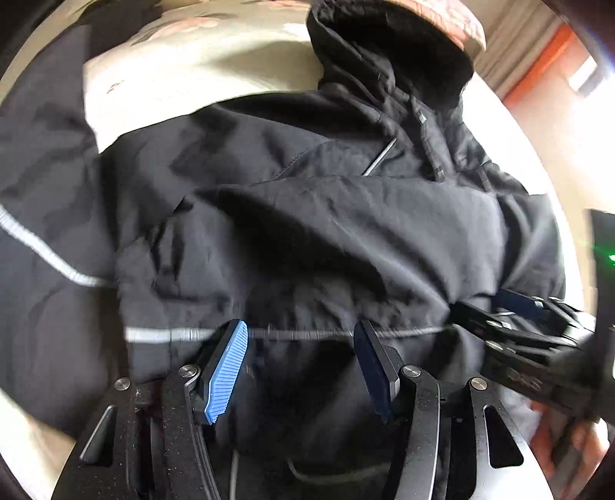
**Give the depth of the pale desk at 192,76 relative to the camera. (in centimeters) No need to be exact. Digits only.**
23

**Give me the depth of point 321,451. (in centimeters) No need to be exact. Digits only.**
9

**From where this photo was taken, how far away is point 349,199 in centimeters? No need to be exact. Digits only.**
13

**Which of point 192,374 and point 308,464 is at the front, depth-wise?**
point 192,374

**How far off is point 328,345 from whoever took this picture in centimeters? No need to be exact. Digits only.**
12

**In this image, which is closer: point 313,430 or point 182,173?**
point 313,430

